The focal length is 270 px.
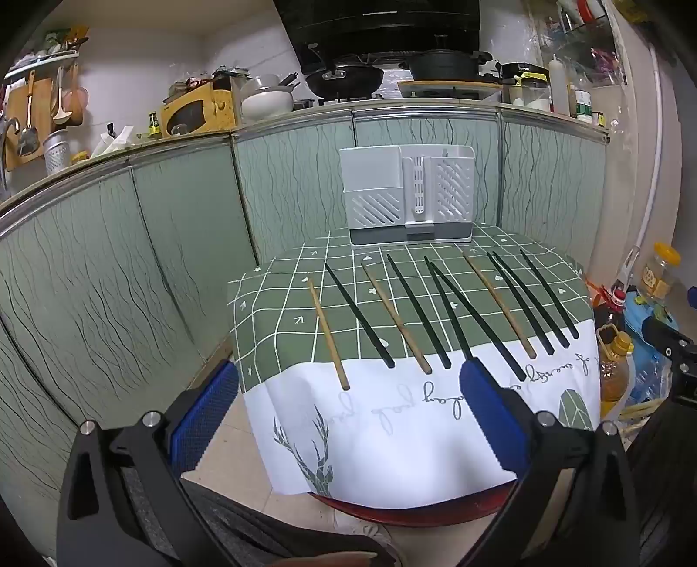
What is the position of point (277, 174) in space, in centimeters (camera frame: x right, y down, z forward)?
(-24.4, -39.5, 84.8)

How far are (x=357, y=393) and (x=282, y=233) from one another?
83.9cm

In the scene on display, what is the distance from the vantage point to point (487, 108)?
1.895ft

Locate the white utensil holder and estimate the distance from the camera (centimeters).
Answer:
(407,196), 44.8 centimeters

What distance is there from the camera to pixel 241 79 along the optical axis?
89.5 cm

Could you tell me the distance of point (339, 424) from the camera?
211mm

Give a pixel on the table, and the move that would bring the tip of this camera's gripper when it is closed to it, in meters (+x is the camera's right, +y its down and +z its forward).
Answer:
(279, 301), offset (-0.096, -0.017, 0.235)

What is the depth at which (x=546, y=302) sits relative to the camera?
300 mm

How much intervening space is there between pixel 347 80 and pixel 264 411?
1059 millimetres

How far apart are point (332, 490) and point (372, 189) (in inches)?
17.70

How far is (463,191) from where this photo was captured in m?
0.431

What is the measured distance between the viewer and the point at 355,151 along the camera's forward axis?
0.424 metres

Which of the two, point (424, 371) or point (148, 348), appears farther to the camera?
point (148, 348)

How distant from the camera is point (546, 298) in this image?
30.7 centimetres

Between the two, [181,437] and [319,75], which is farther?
[319,75]

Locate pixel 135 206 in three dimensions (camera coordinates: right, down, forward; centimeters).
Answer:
(-52.5, -20.3, 48.5)

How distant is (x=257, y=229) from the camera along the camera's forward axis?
3.223ft

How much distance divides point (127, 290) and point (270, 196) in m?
0.589

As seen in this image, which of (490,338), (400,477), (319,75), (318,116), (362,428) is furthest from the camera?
(319,75)
